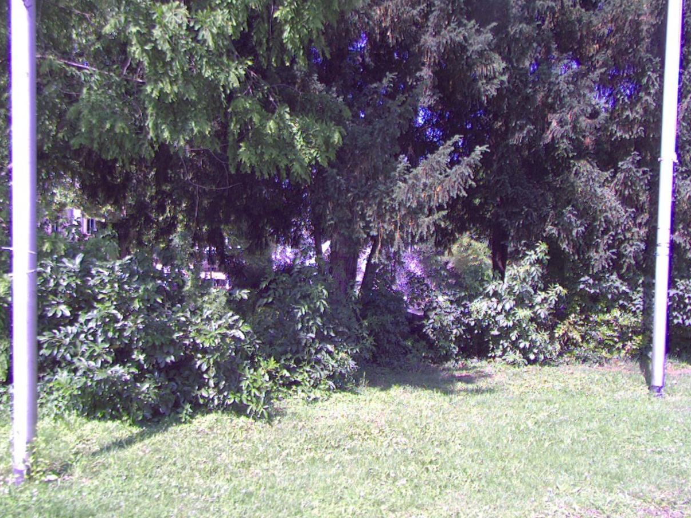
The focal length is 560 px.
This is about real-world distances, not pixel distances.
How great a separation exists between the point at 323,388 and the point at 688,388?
5190mm

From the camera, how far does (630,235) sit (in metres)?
10.3

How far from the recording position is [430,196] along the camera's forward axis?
19.1 feet

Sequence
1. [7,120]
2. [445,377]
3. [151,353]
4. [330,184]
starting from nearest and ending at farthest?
[7,120] → [151,353] → [330,184] → [445,377]

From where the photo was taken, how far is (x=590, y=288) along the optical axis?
10497mm

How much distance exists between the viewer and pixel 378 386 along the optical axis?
282 inches

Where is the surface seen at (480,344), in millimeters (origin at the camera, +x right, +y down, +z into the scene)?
(2562, 1591, 11298)

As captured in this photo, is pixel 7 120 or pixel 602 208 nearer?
pixel 7 120

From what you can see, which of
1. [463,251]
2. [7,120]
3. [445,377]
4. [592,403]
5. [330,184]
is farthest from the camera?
[463,251]

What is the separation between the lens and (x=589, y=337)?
1026 centimetres

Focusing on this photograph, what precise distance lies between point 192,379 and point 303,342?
177 centimetres

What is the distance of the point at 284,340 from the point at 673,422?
13.2 ft

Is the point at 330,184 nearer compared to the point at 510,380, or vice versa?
the point at 330,184

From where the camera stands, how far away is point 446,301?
10854 mm

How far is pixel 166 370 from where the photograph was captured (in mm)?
5271

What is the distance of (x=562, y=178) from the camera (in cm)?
987

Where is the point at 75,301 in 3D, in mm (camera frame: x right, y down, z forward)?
(-2510, 376, 4959)

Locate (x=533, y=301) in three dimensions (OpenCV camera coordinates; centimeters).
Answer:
(315, 72, 1016)

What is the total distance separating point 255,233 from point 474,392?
6.26 metres

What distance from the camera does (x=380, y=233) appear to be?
6058 mm

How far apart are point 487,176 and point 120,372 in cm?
741

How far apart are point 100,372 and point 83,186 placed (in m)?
8.68

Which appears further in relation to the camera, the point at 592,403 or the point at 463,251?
the point at 463,251
